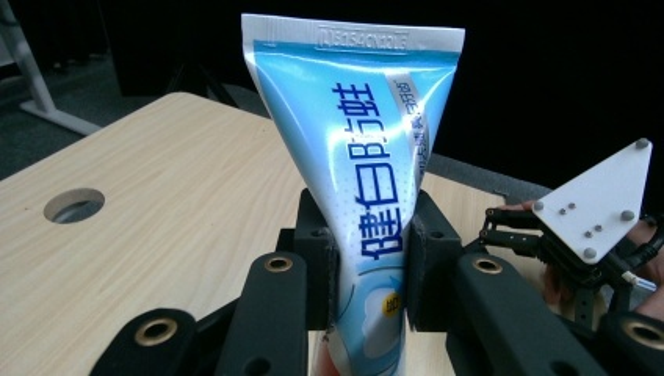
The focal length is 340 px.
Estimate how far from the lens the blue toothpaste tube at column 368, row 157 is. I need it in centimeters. 8.6 cm
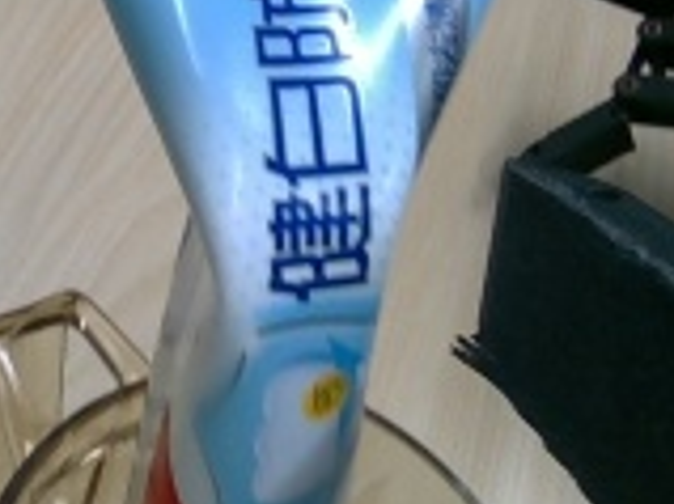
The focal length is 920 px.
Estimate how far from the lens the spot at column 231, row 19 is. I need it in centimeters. 8.5 cm
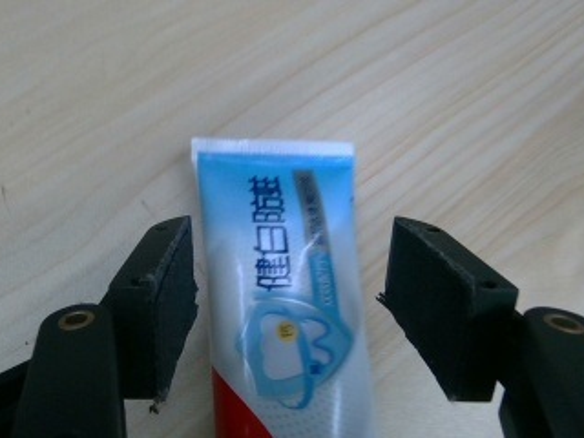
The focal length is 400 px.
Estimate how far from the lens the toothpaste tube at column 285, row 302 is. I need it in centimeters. 11.1 cm
